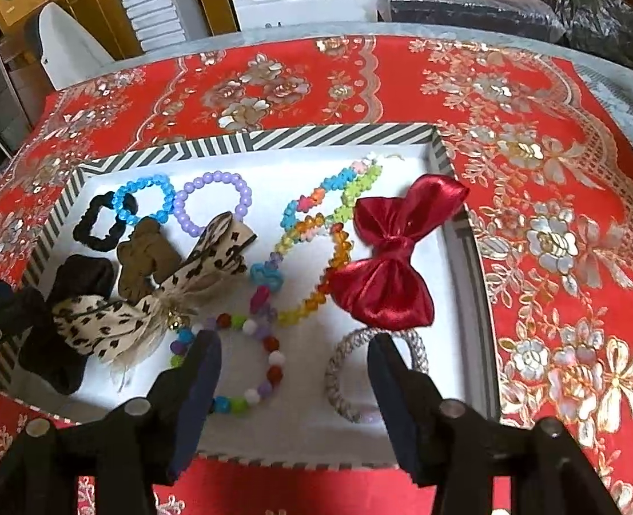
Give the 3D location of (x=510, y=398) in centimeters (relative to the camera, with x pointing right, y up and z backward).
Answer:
(11.6, -8.3, -17.3)

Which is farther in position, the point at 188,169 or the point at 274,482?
the point at 188,169

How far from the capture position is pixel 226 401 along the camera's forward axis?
18.3 centimetres

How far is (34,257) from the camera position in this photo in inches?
8.93

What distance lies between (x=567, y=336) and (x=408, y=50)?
37.6 cm

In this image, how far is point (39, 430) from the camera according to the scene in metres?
0.057

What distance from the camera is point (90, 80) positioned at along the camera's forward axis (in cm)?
45.6

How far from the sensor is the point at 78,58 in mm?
757

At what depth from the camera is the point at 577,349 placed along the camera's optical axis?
17.9cm

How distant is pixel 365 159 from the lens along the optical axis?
0.267 meters

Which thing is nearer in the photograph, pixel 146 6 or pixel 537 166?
pixel 537 166

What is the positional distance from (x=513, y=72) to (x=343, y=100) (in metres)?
0.233

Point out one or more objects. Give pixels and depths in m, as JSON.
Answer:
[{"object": "jewelry tray", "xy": [427, 133], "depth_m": 0.252}]

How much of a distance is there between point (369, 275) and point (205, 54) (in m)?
0.408

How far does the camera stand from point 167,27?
2.859ft

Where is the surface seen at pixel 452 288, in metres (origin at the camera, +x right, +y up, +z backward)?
(0.087, -0.020, -0.212)

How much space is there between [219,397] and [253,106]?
0.290m

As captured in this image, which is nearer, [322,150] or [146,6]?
[322,150]
